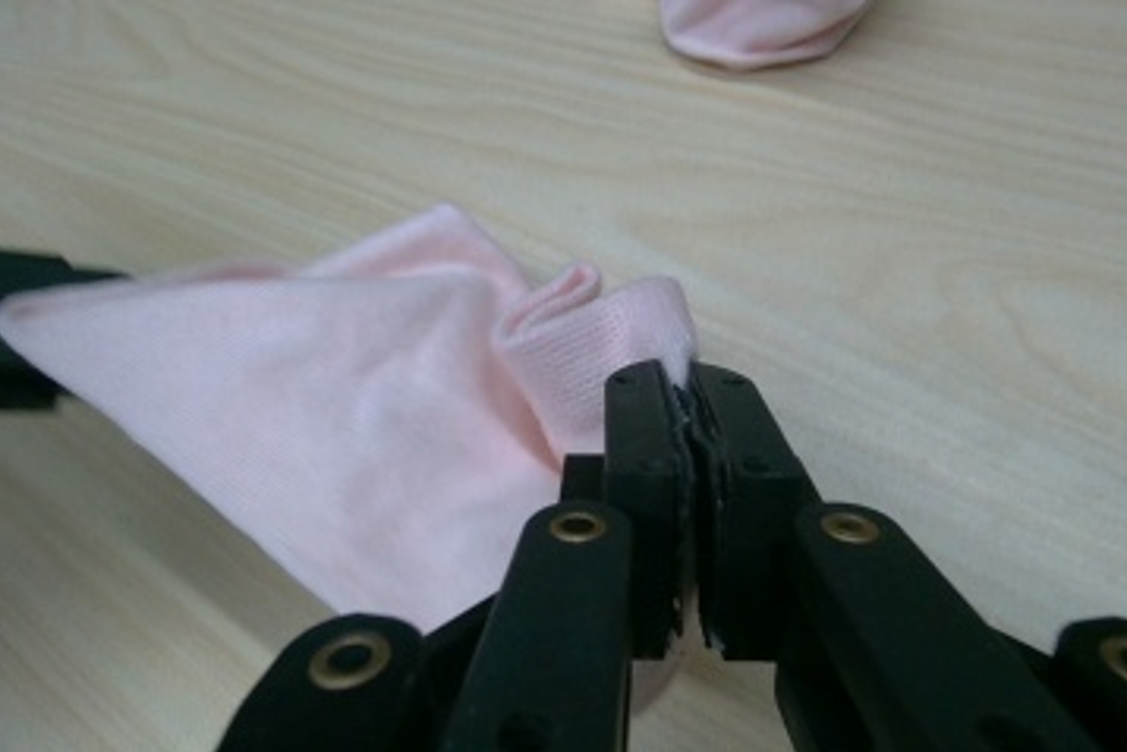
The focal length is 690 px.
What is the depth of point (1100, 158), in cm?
16.4
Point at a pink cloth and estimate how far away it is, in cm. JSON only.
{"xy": [744, 36], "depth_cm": 19.3}
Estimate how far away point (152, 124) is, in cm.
24.2
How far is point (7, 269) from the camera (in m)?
0.136
